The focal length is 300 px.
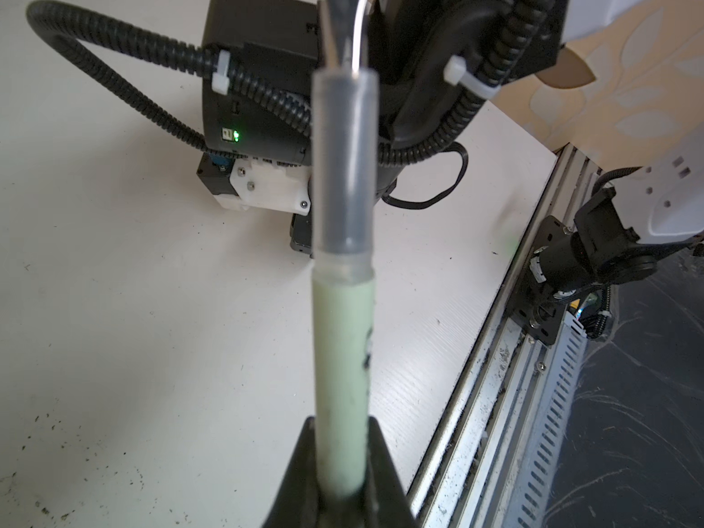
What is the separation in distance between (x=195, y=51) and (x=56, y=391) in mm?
276

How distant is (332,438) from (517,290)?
0.41 m

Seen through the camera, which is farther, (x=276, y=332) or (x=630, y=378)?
(x=630, y=378)

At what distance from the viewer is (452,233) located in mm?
425

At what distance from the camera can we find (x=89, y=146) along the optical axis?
31.8 centimetres

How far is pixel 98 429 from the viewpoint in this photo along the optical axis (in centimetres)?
23.6

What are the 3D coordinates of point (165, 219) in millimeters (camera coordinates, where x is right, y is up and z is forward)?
(-198, 44, 314)

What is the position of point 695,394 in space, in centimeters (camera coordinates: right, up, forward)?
(47.9, -17.0, 44.1)

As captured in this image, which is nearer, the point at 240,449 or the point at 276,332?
the point at 240,449

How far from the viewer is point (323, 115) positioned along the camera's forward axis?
0.165 feet

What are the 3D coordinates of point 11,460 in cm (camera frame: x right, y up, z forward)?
(-25.1, -13.5, 21.5)

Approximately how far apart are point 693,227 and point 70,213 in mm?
566

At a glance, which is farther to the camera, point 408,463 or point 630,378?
point 630,378

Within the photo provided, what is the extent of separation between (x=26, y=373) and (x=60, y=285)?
0.07 meters

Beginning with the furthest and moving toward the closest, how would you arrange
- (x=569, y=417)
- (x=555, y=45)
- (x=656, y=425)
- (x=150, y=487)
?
(x=656, y=425)
(x=569, y=417)
(x=150, y=487)
(x=555, y=45)

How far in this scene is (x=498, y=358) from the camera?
0.37 metres

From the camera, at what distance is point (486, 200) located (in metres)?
0.47

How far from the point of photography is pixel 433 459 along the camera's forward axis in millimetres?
304

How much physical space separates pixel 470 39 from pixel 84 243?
1.150 ft

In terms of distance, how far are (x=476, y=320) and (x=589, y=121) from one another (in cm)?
45.7

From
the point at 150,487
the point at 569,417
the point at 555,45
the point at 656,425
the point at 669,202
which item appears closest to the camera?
the point at 555,45

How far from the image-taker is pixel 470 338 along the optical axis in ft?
1.22

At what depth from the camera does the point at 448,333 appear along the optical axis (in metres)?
0.36
